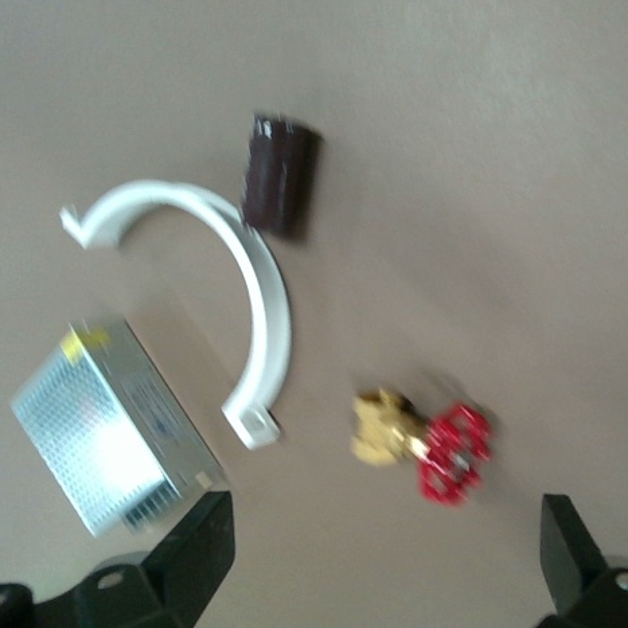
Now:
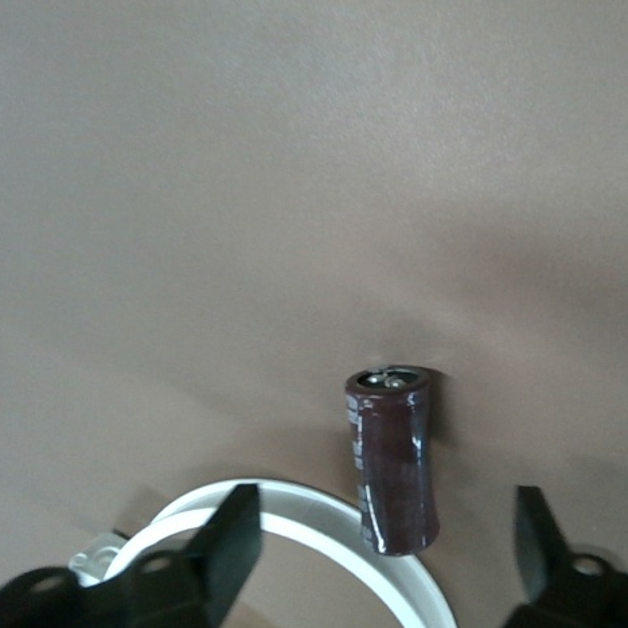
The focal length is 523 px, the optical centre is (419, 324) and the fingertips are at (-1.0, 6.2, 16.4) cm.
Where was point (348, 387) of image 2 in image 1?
[257, 113]
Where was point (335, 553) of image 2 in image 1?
[221, 230]
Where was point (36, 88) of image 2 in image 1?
out of view
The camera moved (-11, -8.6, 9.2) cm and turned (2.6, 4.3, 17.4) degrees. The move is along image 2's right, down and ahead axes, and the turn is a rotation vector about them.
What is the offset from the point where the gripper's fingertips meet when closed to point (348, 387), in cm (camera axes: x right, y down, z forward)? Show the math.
Same point in image 1: (257, 113)
Lens distortion: small
With the camera's turn undone = (257, 113) rotated by (-2.6, -4.3, -17.4) degrees = (163, 198)
Parallax in y = 198 - 387 = -189 px
Pixels from centre = 198 - 324 = -126 px
Depth = (focal length * move down - pixels from centre * move ahead) / parallax = (523 * (-8.6) - (-126) * 9.2) / (-189) = (-4497.8 - (-1159.2)) / (-189) = -3338.6 / (-189) = 17.7 cm
Right of the camera = (x - centre x) * depth / focal length = (348 - 419) * 17.7 / 523 = -2.4 cm
Down from the camera = (y - centre y) * depth / focal length = (387 - 324) * 17.7 / 523 = 2.1 cm
Offset = (right, down, depth) - fingertips = (-2.4, 2.1, 17.7) - (-1.0, 6.2, 16.4) = (-1.4, -4.1, 1.3) cm
Between the fingers? no
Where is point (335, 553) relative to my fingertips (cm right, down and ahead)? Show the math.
Same point in image 1: (221, 230)
Lens distortion: small
With the camera's turn undone = (221, 230) rotated by (-2.6, -4.3, -17.4) degrees = (160, 322)
Parallax in y = 322 - 553 = -231 px
Pixels from centre = 322 - 324 = -2 px
Depth = (focal length * move down - pixels from centre * move ahead) / parallax = (523 * (-8.6) - (-2) * 9.2) / (-231) = (-4497.8 - (-18.4)) / (-231) = -4479.4 / (-231) = 19.4 cm
Right of the camera = (x - centre x) * depth / focal length = (335 - 419) * 19.4 / 523 = -3.1 cm
Down from the camera = (y - centre y) * depth / focal length = (553 - 324) * 19.4 / 523 = 8.5 cm
Offset = (right, down, depth) - fingertips = (-3.1, 8.5, 19.4) - (-1.0, 6.2, 16.4) = (-2.1, 2.3, 3.0) cm
Between the fingers? no
